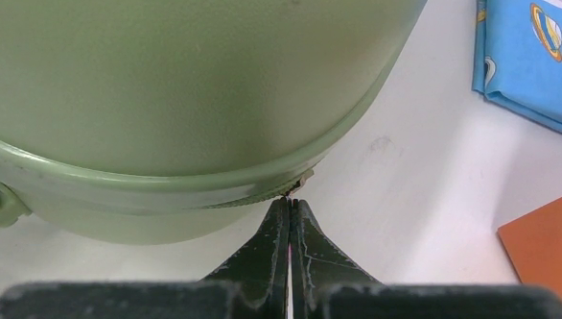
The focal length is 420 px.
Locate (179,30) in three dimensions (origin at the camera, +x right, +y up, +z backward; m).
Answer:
(-0.017, 0.021, -0.069)

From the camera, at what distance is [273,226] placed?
0.112 metres

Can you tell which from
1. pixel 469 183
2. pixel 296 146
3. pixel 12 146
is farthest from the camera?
pixel 469 183

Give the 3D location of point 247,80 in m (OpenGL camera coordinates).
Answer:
(-0.006, 0.015, -0.081)

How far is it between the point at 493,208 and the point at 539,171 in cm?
6.1

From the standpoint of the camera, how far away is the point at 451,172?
29.5 centimetres

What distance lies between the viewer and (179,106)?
0.081 m

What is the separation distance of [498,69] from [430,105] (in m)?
0.067

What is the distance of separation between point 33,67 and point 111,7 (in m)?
0.019

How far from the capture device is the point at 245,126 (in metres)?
0.091

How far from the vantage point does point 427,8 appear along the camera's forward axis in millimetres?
371

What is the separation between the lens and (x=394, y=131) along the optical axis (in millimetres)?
301

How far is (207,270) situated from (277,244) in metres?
0.145

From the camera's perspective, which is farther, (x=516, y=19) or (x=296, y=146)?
(x=516, y=19)

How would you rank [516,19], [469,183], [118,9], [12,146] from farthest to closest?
[516,19] > [469,183] > [12,146] > [118,9]

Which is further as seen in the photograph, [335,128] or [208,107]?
[335,128]

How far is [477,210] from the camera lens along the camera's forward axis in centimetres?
28.5

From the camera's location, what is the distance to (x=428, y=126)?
309mm

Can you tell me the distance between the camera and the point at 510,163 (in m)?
0.310

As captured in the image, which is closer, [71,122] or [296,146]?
[71,122]

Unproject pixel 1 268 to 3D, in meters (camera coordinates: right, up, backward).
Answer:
(-0.142, -0.056, -0.215)

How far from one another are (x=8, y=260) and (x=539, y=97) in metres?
0.379

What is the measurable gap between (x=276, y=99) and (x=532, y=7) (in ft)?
1.273
